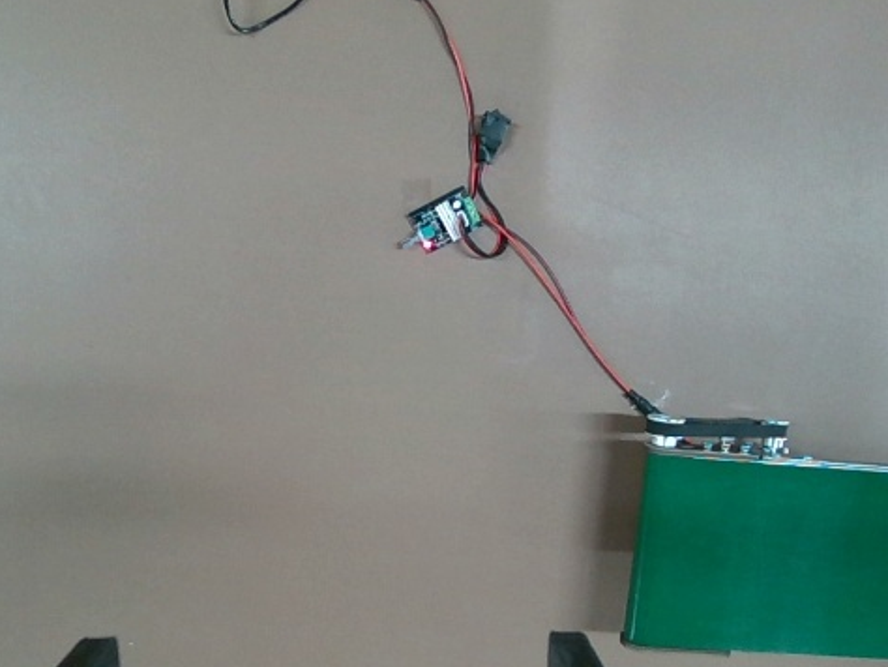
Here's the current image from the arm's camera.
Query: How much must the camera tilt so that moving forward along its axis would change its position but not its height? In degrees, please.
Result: 83
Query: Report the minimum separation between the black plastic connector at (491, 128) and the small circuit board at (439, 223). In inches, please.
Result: 1
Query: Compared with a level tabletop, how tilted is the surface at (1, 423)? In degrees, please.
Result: 0
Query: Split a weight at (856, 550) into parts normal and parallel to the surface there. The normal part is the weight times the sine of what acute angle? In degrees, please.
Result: 88
